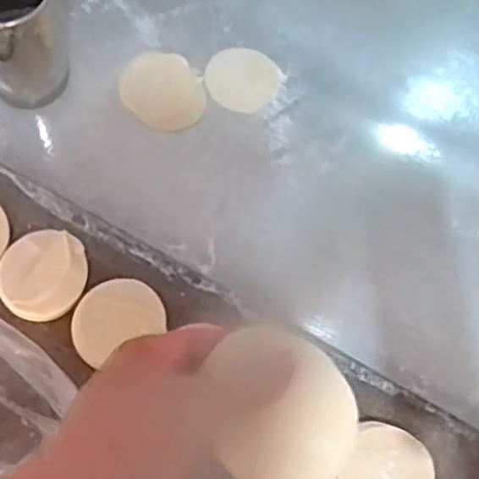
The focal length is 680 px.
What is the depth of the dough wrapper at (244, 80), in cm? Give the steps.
Endpoints: (203, 79), (285, 79)
Real size ≈ 9.3 cm
Size in pixels = 285 - 203 = 82 px
Distance = focal length · real size / size in pixels = 680 · 9.3 / 82 = 77.1 cm
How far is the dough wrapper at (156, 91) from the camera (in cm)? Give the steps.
Endpoints: (118, 91), (206, 92)
Real size ≈ 10.0 cm
Size in pixels = √((206 - 118)² + (92 - 91)²) = 88 px
Distance = focal length · real size / size in pixels = 680 · 10.0 / 88 = 77.3 cm
